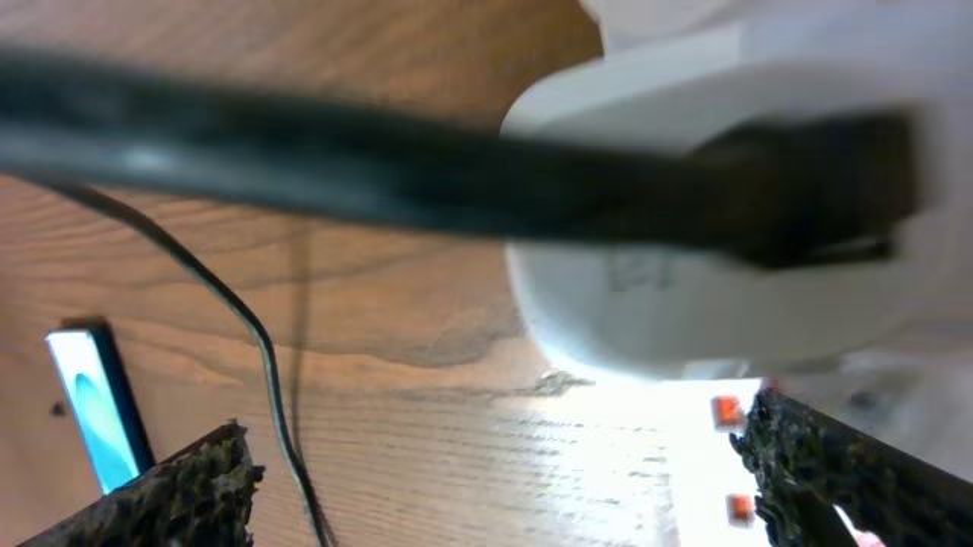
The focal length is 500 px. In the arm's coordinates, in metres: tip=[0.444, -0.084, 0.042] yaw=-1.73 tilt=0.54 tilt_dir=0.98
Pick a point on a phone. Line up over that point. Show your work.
Phone: pixel (79, 342)
Going straight down, the gripper lands at: (576, 356)
Gap right in the image ≈ -0.307 m
Gap up in the image ≈ -0.051 m, ignoring height (the point only appears above the landing spot because of the viewpoint)
Image right, in the arm's axes = (cos(yaw), sin(yaw)) = (cos(-1.73), sin(-1.73)) = (-0.159, -0.987)
Image up, in the arm's axes = (-sin(yaw), cos(yaw)) = (0.987, -0.159)
Move = gap right * image right + gap up * image up = -0.307 * (-0.159, -0.987) + (-0.051) * (0.987, -0.159) = (-0.002, 0.311) m
New position = tip + move = (0.444, -0.084) + (-0.002, 0.311) = (0.442, 0.227) m
Distance to move = sqrt((-0.002)^2 + 0.311^2) = 0.311 m
Lined up to begin with (within 0.02 m)? 0.311 >= 0.02, so no
